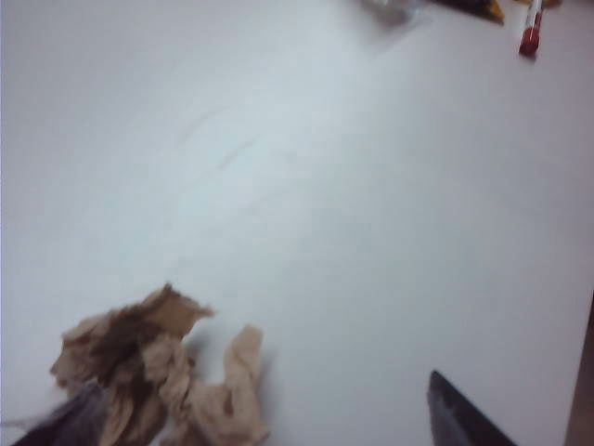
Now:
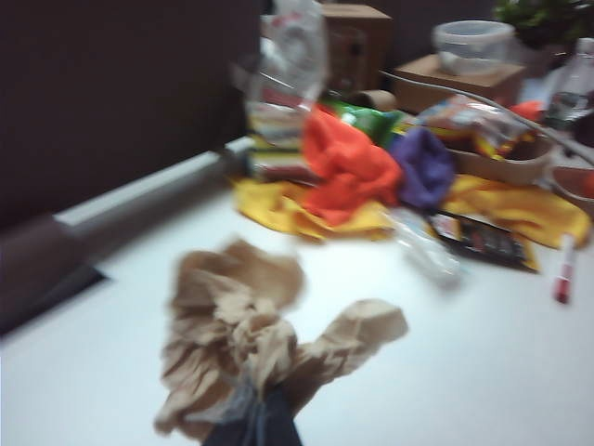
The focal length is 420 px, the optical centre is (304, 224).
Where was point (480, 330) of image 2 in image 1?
[431, 75]
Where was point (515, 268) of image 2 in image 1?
[478, 15]
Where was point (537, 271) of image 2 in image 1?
[500, 20]
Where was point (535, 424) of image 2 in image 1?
[497, 181]
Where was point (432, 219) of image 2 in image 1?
out of view
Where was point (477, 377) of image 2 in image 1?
[426, 126]
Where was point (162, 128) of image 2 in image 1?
out of view
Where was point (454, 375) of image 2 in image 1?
[396, 122]
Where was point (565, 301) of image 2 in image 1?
[532, 57]
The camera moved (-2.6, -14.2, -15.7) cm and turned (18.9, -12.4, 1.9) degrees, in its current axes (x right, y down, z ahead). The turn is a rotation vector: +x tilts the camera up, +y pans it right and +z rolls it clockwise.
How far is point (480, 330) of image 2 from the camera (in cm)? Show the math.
Same point in image 1: (431, 75)
Lens distortion: small
With the camera's turn undone = (431, 75) rotated by (-18.9, 12.4, -1.9) degrees = (524, 208)
Parallax in y = 208 - 330 = -122 px
Pixels from centre = 208 - 224 = -16 px
Depth = (focal length × move down - pixels from centre × move ahead) / parallax = (420 × (-14.2) - (-16) × (-15.7)) / (-122) = (-5964 - 251.2) / (-122) = -6215.2 / (-122) = 50.9 cm
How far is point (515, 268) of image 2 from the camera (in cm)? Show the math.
Same point in image 1: (478, 15)
Lens distortion: small
With the camera's turn undone = (478, 15) rotated by (-18.9, 12.4, -1.9) degrees = (565, 148)
Parallax in y = 148 - 268 = -120 px
Pixels from centre = 148 - 224 = -76 px
Depth = (focal length × move down - pixels from centre × move ahead) / parallax = (420 × (-14.2) - (-76) × (-15.7)) / (-120) = (-5964 - 1193.2) / (-120) = -7157.2 / (-120) = 59.6 cm
